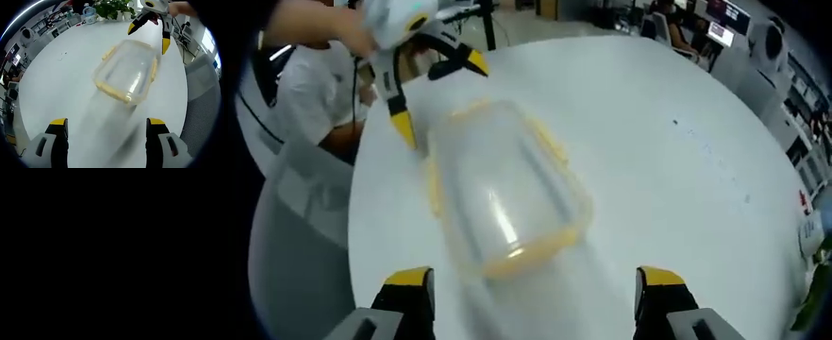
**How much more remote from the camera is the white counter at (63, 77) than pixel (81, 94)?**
4.2 cm

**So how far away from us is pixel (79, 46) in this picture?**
33.0 cm

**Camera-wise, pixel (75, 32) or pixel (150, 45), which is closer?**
pixel (150, 45)

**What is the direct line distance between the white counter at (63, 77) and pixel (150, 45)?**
41.4 cm

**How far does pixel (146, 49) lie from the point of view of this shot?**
27.1 cm

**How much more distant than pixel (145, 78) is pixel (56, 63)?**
8.9 cm

